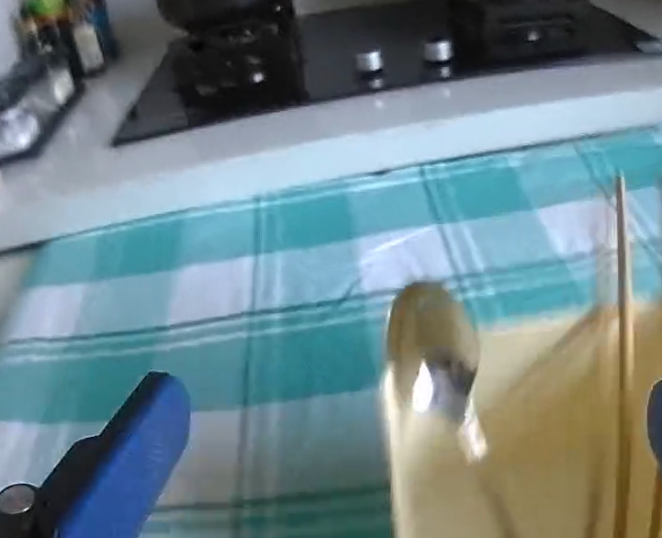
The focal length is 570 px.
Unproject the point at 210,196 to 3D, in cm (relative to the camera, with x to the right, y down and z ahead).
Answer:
(-13.2, -7.7, 60.5)

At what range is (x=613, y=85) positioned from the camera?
0.577 meters

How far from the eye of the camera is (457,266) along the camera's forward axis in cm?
47.7

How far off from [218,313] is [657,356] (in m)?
0.354

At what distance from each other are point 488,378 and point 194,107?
57.4 centimetres

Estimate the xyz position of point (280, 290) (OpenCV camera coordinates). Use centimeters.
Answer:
(-4.4, 1.9, 49.4)

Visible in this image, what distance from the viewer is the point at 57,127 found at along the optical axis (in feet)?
2.541

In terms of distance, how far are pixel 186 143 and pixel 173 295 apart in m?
0.206

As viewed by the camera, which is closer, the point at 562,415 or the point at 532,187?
the point at 562,415

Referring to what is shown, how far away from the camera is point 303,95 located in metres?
0.668

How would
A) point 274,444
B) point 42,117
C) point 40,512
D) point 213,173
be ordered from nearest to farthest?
point 40,512 → point 274,444 → point 213,173 → point 42,117

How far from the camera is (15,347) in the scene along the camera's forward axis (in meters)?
0.493

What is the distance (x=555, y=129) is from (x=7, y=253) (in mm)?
680

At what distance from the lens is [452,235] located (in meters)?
0.510

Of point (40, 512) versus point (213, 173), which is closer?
point (40, 512)

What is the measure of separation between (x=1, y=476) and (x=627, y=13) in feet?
3.460

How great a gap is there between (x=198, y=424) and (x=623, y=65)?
63.7 centimetres

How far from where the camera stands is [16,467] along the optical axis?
0.384 meters

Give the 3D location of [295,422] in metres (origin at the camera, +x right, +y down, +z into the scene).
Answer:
(-0.027, 0.107, 0.385)

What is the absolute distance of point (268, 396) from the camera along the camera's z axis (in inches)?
16.04

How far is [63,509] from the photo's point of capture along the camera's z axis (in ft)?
0.247

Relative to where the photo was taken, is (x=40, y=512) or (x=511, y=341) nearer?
(x=40, y=512)

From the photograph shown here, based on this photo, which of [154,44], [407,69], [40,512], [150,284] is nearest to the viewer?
[40,512]
